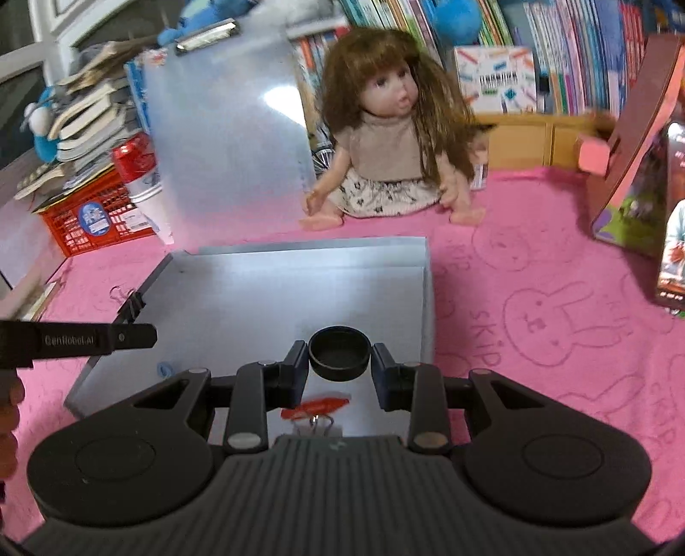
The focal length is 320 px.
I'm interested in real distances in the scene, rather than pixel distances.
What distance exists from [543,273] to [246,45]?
0.45m

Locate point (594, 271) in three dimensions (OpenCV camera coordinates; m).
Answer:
(0.250, -0.001, 0.238)

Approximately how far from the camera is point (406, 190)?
374 mm

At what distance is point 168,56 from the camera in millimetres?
335

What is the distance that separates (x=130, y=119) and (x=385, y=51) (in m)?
0.39

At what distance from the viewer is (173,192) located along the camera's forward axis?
40.5 cm

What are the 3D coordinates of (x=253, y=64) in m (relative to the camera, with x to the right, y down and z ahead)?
(-0.114, -0.279, 0.354)

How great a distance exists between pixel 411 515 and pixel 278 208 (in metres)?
0.39

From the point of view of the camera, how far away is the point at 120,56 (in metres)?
0.32

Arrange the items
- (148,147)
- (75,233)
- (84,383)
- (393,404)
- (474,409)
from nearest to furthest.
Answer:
(474,409) < (393,404) < (84,383) < (148,147) < (75,233)

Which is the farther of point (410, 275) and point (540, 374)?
point (410, 275)

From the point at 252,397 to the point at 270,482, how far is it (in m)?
0.03

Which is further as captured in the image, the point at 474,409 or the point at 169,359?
the point at 169,359

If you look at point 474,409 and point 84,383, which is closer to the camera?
point 474,409

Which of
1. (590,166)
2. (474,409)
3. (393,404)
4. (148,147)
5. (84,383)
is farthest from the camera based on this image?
(148,147)

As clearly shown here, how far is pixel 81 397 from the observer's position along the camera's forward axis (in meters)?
0.21

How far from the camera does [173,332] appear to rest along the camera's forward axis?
28.7cm

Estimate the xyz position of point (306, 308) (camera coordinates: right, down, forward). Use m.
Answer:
(-0.028, 0.032, 0.278)

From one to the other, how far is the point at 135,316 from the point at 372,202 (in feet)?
1.03

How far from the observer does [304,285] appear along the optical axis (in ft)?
0.98

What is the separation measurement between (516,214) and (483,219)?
0.05m

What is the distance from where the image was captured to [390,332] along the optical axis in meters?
0.24

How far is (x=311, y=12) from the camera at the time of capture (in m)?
0.33
